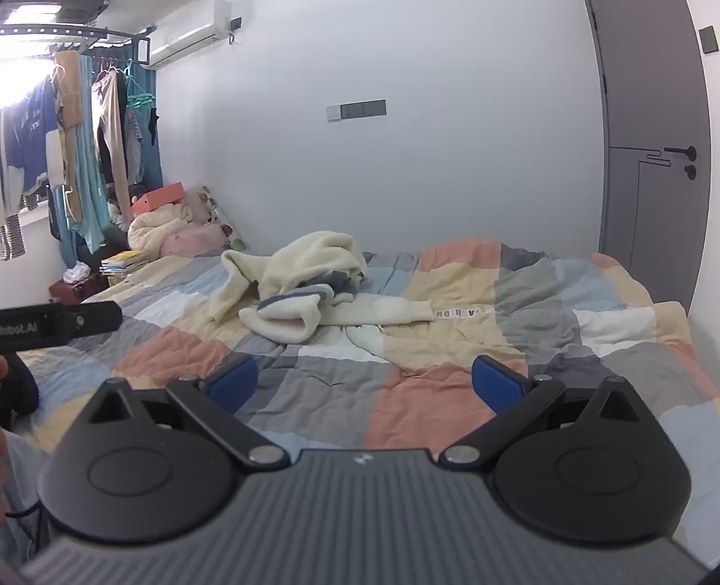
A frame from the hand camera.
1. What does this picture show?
It shows a gripper's view of a bedroom, with a piece of clothing lying on a patchwork-covered bed.
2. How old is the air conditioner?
Can't tell from the photo.
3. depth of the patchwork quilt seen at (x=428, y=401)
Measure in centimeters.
44
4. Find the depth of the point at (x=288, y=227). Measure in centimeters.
203
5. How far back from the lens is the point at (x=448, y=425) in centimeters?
39
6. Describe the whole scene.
A bedroom with a large bed covered by a multicoloured patchwork quilt, with a crumpled cream garment lying on top. Clothes hang from a rack on the left, under a wall-mounted air conditioner, and a grey door is on the right. The black jaws of a gripper fill the foreground.
